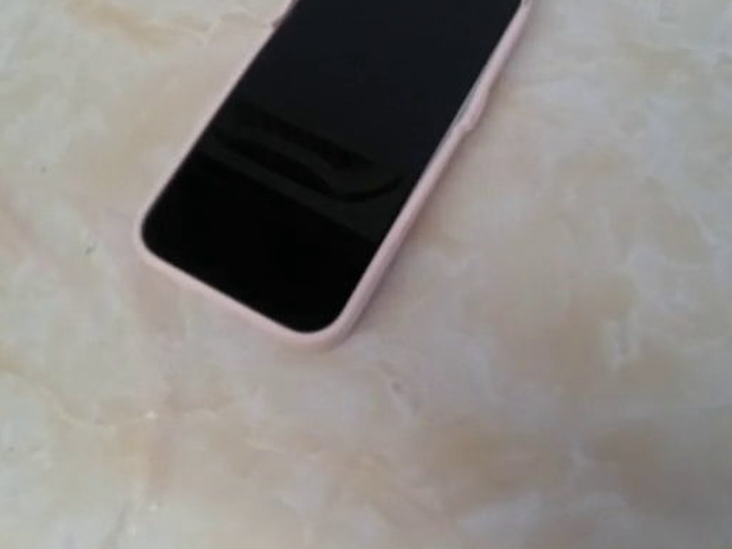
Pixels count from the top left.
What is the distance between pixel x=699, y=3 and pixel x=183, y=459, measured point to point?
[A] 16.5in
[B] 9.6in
B
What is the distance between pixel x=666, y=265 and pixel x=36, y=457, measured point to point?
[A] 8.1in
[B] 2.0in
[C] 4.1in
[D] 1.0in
A
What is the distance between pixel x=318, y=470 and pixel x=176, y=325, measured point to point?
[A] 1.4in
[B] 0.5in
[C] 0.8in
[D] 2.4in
D
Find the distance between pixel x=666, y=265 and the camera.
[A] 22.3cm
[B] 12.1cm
A
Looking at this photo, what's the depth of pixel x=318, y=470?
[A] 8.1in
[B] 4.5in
A
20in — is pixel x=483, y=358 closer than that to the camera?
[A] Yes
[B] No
A
